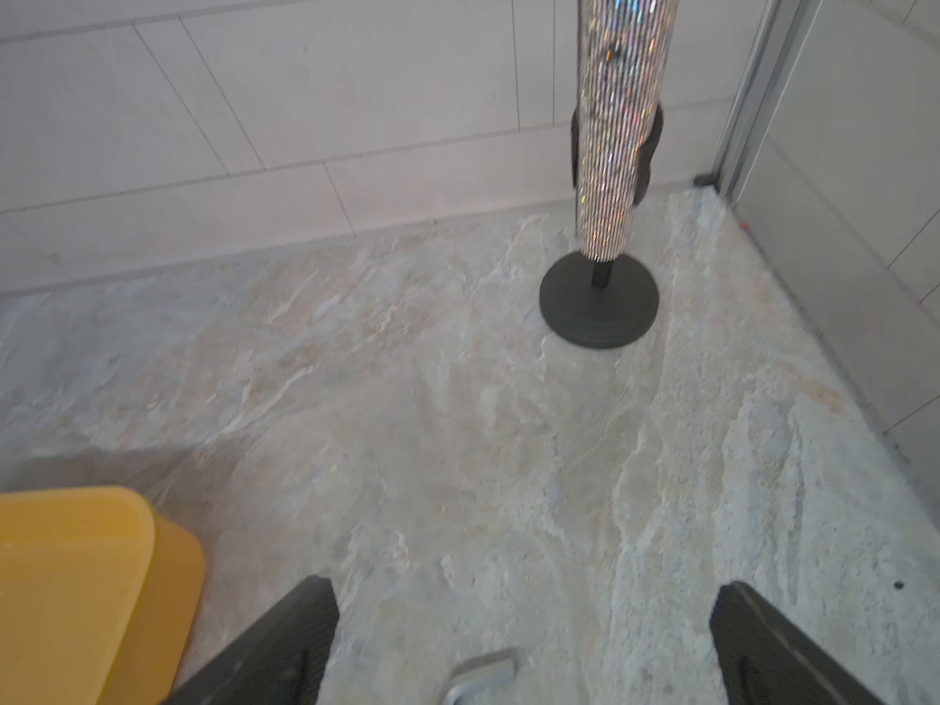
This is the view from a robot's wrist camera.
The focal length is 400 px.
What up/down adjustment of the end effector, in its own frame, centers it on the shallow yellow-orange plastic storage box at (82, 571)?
164 millimetres down
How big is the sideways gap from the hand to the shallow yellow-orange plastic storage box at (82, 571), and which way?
317 millimetres left
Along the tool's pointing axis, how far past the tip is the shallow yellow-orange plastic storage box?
about 128 millimetres
